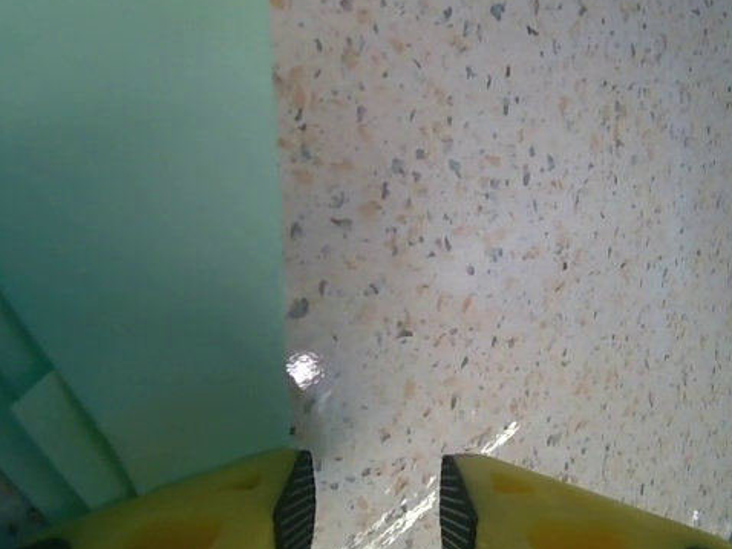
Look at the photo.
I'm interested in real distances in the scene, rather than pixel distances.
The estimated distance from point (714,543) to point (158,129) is 80 millimeters.
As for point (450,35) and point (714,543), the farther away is point (450,35).
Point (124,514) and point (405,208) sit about 64 millimeters from each other.
